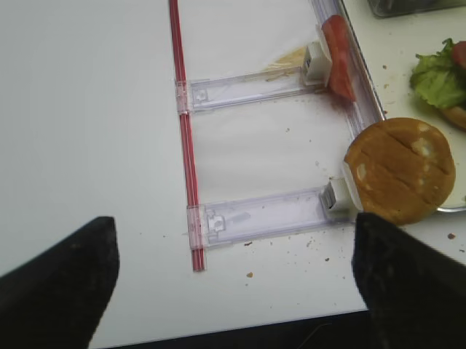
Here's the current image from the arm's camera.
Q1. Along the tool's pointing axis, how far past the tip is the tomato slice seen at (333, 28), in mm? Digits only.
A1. 251

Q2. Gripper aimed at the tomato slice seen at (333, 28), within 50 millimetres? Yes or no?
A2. No

